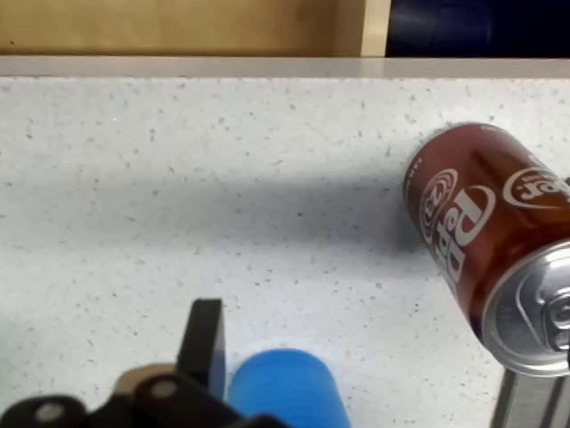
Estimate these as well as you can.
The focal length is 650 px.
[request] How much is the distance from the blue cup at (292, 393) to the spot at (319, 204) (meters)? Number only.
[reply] 0.091
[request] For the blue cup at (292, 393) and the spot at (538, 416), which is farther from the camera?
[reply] spot at (538, 416)
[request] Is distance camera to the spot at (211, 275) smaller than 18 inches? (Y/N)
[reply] Y.
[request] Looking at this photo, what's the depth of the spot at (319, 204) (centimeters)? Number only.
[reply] 30.4
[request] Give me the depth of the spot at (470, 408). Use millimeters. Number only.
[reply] 371
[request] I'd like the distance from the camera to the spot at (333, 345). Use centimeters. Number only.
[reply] 34.2
